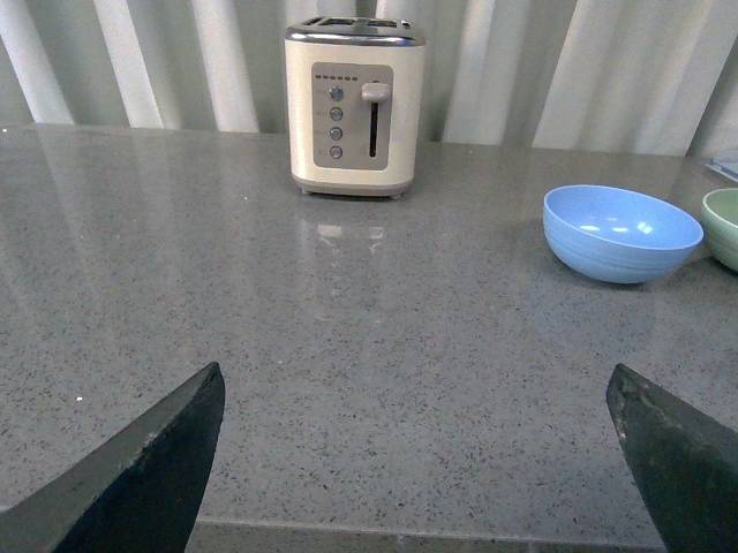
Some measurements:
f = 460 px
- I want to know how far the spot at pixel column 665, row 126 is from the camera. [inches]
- Approx. 29.7 inches.
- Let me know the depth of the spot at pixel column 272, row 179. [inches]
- Approx. 24.4 inches.
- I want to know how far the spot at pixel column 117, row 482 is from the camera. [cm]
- Approx. 6.5 centimetres.
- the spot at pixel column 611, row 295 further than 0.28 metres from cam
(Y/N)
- Y.
